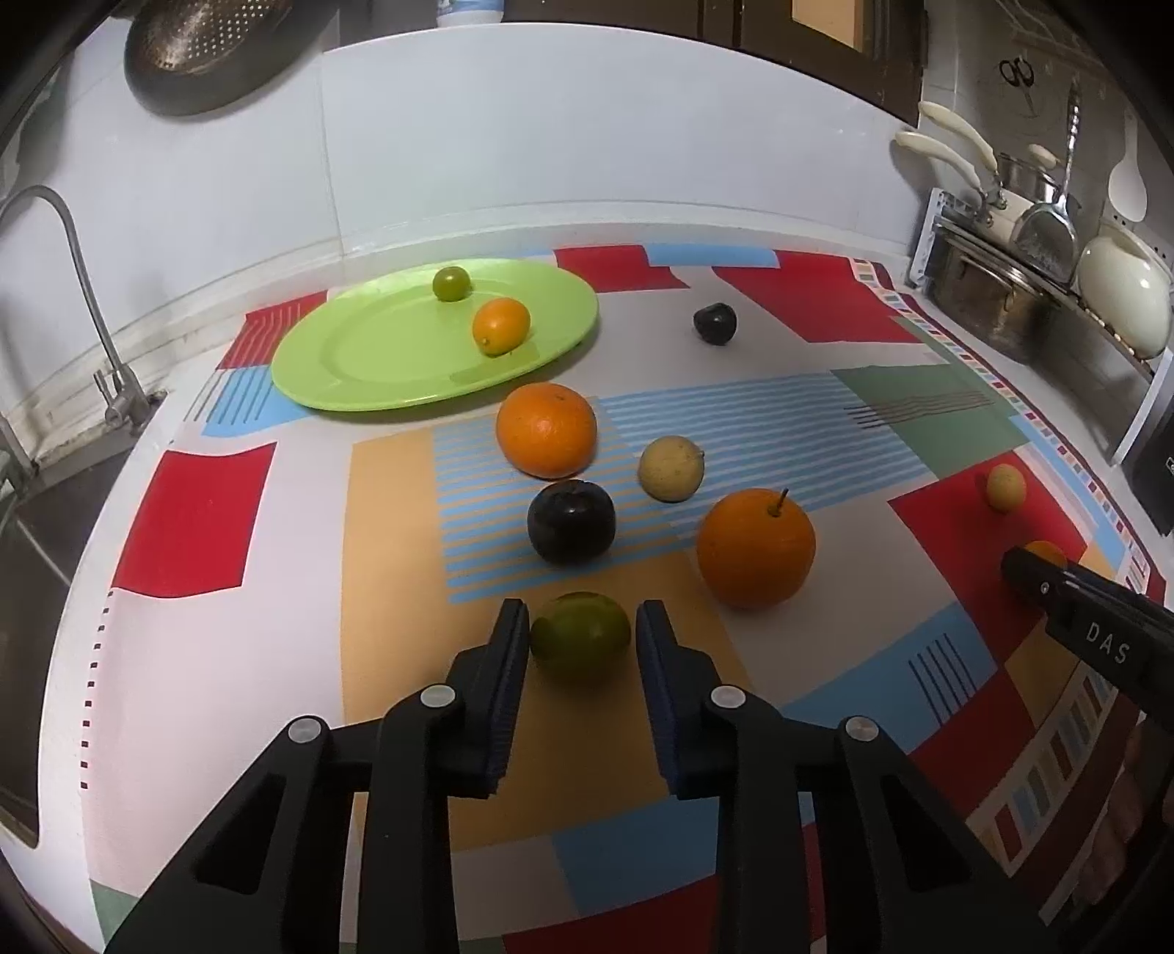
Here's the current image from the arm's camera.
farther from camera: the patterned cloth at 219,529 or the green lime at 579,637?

patterned cloth

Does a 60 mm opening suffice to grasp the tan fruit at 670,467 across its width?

yes

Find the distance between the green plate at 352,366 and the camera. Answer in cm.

24.8

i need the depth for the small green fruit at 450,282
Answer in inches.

11.9

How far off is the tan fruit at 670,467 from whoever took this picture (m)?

0.168

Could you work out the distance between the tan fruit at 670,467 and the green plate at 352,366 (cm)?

20.7

